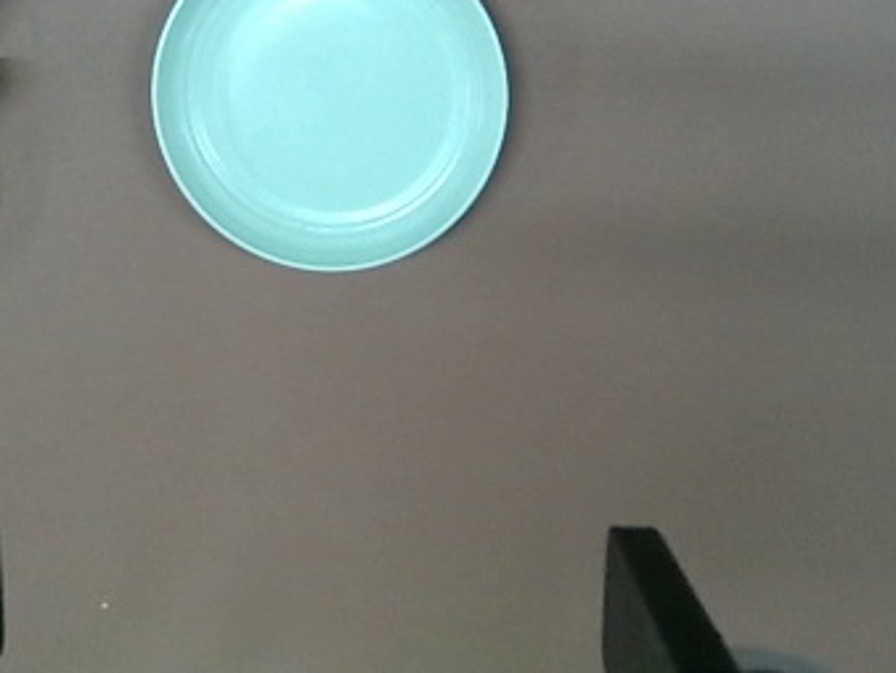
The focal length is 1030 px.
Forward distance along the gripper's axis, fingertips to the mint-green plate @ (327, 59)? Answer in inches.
Looks like 17.2 inches.
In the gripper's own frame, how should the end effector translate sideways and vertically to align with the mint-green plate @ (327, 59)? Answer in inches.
It's 0.6 inches to the left and 4.1 inches up in the gripper's frame.
